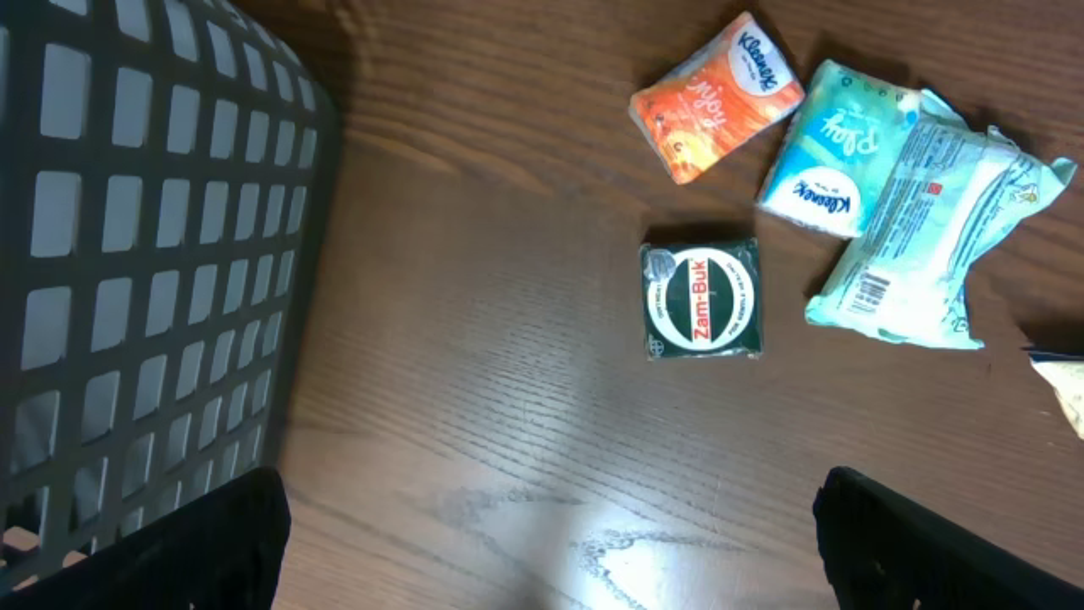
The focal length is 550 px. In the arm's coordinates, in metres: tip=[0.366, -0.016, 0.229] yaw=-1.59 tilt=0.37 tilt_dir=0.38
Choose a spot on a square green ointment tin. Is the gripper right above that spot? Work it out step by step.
Square green ointment tin: pixel (702, 278)
Where the gripper would land: (605, 314)
Error right in the image ≈ 0.052 m
Error up in the image ≈ 0.024 m
Image right, in the arm's axes = (cos(yaw), sin(yaw)) = (cos(-1.59), sin(-1.59)) = (-0.019, -1.000)
Image up, in the arm's axes = (-sin(yaw), cos(yaw)) = (1.000, -0.019)
Move = error right × image right + error up × image up = 0.052 × (-0.019, -1.000) + 0.024 × (1.000, -0.019) = (0.023, -0.052) m
Goal = tip + move = (0.366, -0.016) + (0.023, -0.052) = (0.389, -0.068) m
Length of the move = √(0.023² + (-0.052)²) = 0.057 m
Lined up (within 0.02 m)? 0.057 ≥ 0.02, so no
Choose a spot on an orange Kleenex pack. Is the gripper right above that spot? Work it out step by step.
Orange Kleenex pack: pixel (732, 92)
Where the gripper would land: (605, 314)
Error right in the image ≈ 0.062 m
Error up in the image ≈ 0.117 m
Image right, in the arm's axes = (cos(yaw), sin(yaw)) = (cos(-1.59), sin(-1.59)) = (-0.019, -1.000)
Image up, in the arm's axes = (-sin(yaw), cos(yaw)) = (1.000, -0.019)
Move = error right × image right + error up × image up = 0.062 × (-0.019, -1.000) + 0.117 × (1.000, -0.019) = (0.116, -0.064) m
Goal = tip + move = (0.366, -0.016) + (0.116, -0.064) = (0.482, -0.080) m
Length of the move = √(0.116² + (-0.064)²) = 0.132 m
Lined up (within 0.02 m)? 0.132 ≥ 0.02, so no
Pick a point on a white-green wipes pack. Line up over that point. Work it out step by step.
White-green wipes pack: pixel (969, 185)
Where the gripper would land: (605, 314)
Error right in the image ≈ 0.170 m
Error up in the image ≈ 0.071 m
Image right, in the arm's axes = (cos(yaw), sin(yaw)) = (cos(-1.59), sin(-1.59)) = (-0.019, -1.000)
Image up, in the arm's axes = (-sin(yaw), cos(yaw)) = (1.000, -0.019)
Move = error right × image right + error up × image up = 0.170 × (-0.019, -1.000) + 0.071 × (1.000, -0.019) = (0.068, -0.171) m
Goal = tip + move = (0.366, -0.016) + (0.068, -0.171) = (0.434, -0.187) m
Length of the move = √(0.068² + (-0.171)²) = 0.184 m
Already lined up (within 0.02 m)? 0.184 ≥ 0.02, so no
